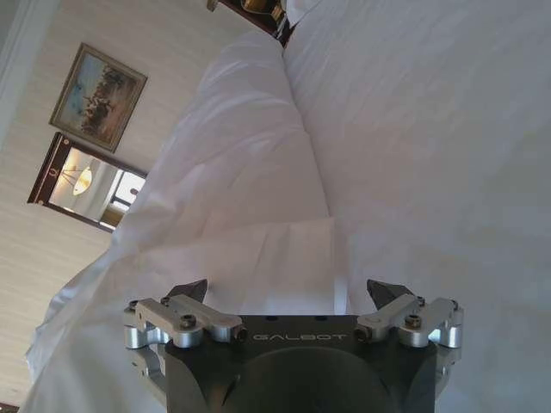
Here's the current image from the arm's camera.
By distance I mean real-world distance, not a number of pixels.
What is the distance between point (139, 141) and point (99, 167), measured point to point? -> 45 centimetres
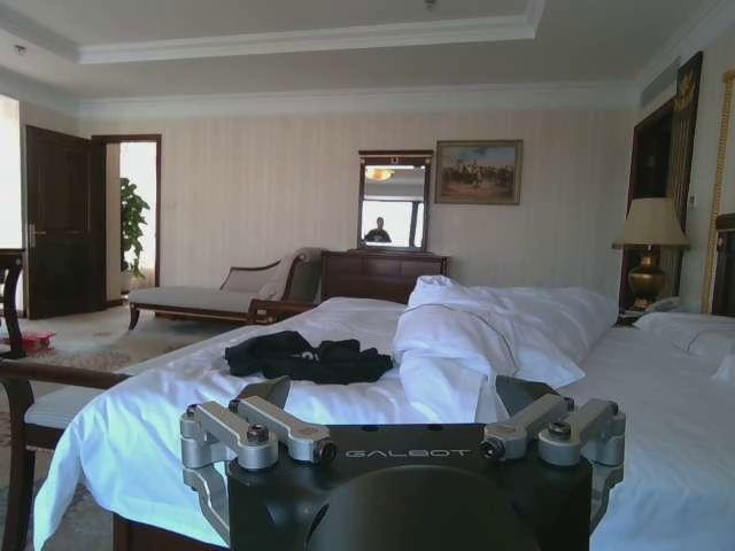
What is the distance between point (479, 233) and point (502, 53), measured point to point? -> 155 centimetres
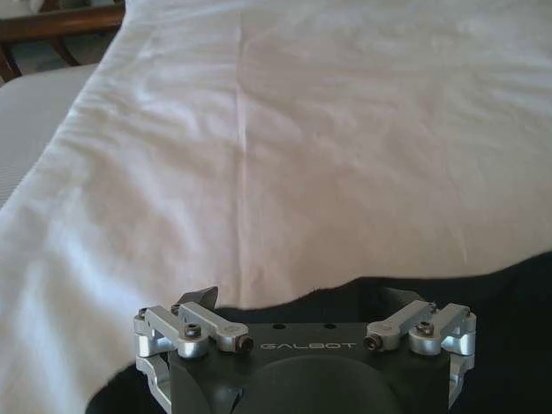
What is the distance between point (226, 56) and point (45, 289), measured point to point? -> 45 centimetres
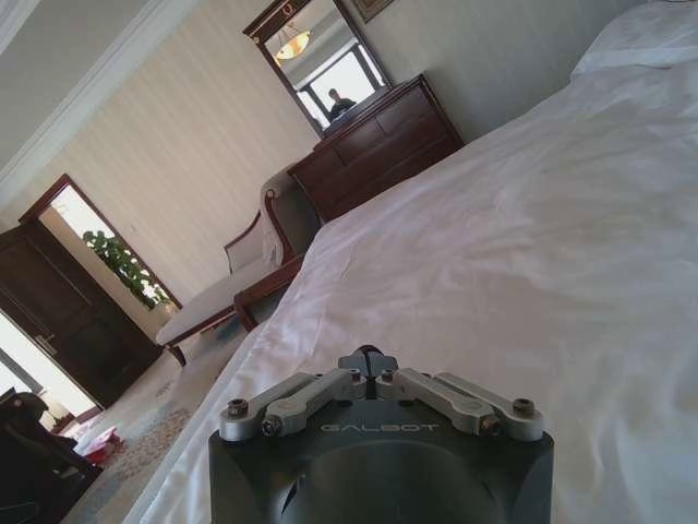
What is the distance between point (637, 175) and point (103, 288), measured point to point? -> 520 centimetres
